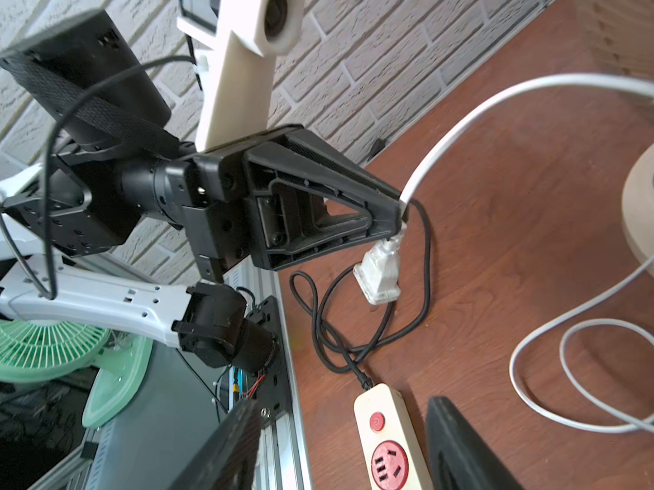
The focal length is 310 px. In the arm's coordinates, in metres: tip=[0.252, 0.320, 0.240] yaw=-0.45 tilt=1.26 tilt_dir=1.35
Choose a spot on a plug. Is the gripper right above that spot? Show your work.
Plug: at (378, 273)
Where the gripper would land: (518, 488)
Gap right in the picture ≈ -0.004 m
Gap up in the picture ≈ 0.076 m
Picture right, in the arm's axes = (cos(yaw), sin(yaw)) = (cos(-0.45), sin(-0.45)) = (0.900, -0.435)
Picture up, in the arm's axes = (-sin(yaw), cos(yaw)) = (0.435, 0.900)
Move = gap right · picture right + gap up · picture up = -0.004 · (0.900, -0.435) + 0.076 · (0.435, 0.900) = (0.029, 0.070) m
New position = tip + move = (0.252, 0.320) + (0.029, 0.070) = (0.281, 0.390) m
Distance to move = √(0.029² + 0.070²) = 0.076 m
Lined up (within 0.02 m)? 0.076 ≥ 0.02, so no
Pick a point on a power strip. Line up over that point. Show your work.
Power strip: at (387, 451)
Where the gripper would land: (518, 488)
Gap right in the picture ≈ -0.098 m
Gap up in the picture ≈ 0.027 m
Picture right, in the arm's axes = (cos(yaw), sin(yaw)) = (cos(-0.45), sin(-0.45)) = (0.900, -0.435)
Picture up, in the arm's axes = (-sin(yaw), cos(yaw)) = (0.435, 0.900)
Move = gap right · picture right + gap up · picture up = -0.098 · (0.900, -0.435) + 0.027 · (0.435, 0.900) = (-0.076, 0.067) m
New position = tip + move = (0.252, 0.320) + (-0.076, 0.067) = (0.176, 0.387) m
Distance to move = √((-0.076)² + 0.067²) = 0.101 m
Lined up already (within 0.02 m)? 0.101 ≥ 0.02, so no
